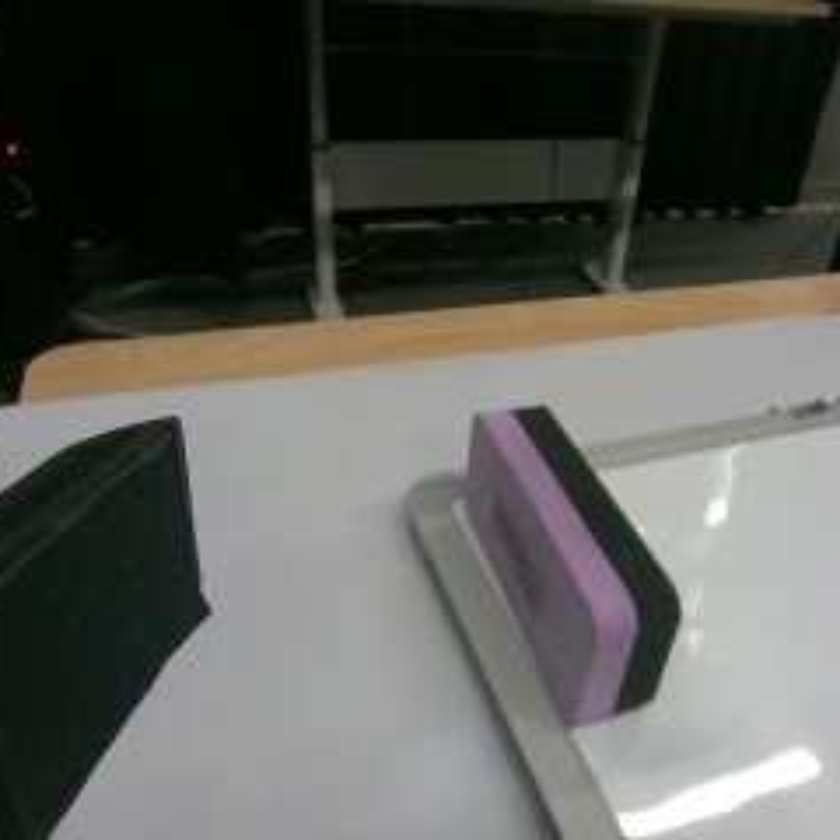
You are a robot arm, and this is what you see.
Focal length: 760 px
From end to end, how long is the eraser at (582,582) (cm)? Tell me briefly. around 10.9 cm
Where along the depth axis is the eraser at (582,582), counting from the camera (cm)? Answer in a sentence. It's roughly 21.2 cm from the lens.
